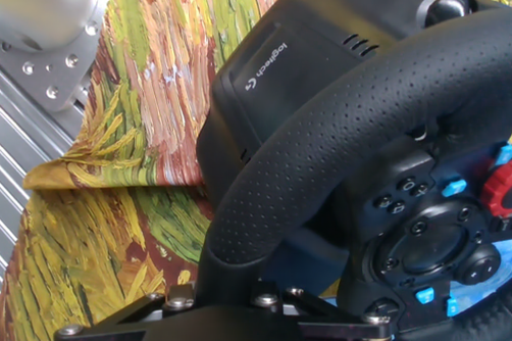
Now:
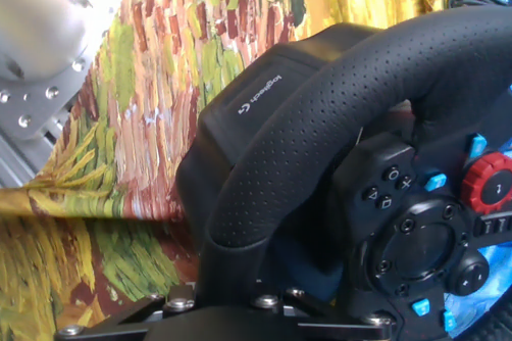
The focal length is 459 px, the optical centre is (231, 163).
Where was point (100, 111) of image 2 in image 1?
[120, 73]
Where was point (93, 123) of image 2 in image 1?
[115, 86]
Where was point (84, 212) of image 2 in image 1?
[121, 183]
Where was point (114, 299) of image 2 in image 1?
[164, 256]
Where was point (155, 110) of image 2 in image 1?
[173, 68]
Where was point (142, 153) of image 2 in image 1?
[167, 114]
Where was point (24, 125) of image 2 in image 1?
[53, 96]
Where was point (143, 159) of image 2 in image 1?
[169, 120]
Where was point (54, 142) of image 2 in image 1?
[83, 109]
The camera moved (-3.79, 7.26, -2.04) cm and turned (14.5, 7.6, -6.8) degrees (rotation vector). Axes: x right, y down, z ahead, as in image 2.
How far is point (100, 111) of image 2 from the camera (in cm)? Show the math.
In image 1: (120, 73)
Lens distortion: small
Without the rotation = (120, 73) rotated by (-14.5, -7.6, 6.8) degrees = (61, 173)
Parallax in y = 173 - 111 = 62 px
Pixels from centre = 173 - 163 = 10 px
Depth = (focal length · move down - pixels from centre · move ahead) / parallax = (459 · 7.26 - 10 · (-2.04)) / 62 = (3332.34 - (-20.4)) / 62 = 3352.74 / 62 = 54.1 cm
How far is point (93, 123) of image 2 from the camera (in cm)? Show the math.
In image 1: (115, 86)
Lens distortion: small
Without the rotation = (115, 86) rotated by (-14.5, -7.6, 6.8) degrees = (53, 185)
Parallax in y = 185 - 123 = 62 px
Pixels from centre = 185 - 163 = 22 px
Depth = (focal length · move down - pixels from centre · move ahead) / parallax = (459 · 7.26 - 22 · (-2.04)) / 62 = (3332.34 - (-44.88)) / 62 = 3377.22 / 62 = 54.5 cm
